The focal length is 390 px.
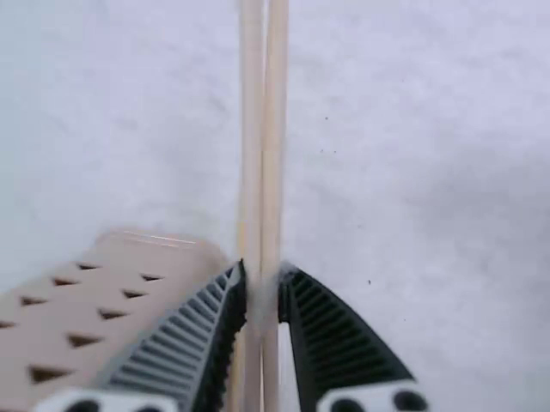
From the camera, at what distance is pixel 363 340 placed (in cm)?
9.6

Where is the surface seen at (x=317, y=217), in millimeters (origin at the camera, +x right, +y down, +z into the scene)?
(26, 8, 198)

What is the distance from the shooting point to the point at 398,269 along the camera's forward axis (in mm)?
201

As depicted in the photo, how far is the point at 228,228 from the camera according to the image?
0.20m

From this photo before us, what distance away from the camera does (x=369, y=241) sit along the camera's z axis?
0.654 ft

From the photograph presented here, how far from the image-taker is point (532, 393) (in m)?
0.21

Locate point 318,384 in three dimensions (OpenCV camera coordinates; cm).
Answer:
(1.1, 4.0, 8.6)

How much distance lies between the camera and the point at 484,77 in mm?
172

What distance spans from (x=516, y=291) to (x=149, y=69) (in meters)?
0.21

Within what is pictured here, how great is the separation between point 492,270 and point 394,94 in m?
0.10

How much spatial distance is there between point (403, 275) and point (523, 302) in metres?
0.06

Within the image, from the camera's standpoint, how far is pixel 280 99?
0.584 feet

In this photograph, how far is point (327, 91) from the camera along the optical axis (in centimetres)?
17.9

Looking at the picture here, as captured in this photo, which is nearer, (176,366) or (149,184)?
(176,366)

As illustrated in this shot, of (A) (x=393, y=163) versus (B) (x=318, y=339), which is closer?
(B) (x=318, y=339)

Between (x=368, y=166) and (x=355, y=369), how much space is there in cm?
11.9

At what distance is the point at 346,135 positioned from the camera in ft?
0.61

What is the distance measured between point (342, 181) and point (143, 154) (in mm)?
100

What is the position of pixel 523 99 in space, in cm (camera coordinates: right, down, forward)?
(11.4, -4.5, 17.3)

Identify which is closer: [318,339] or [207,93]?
[318,339]

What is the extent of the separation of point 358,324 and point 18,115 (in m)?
0.19
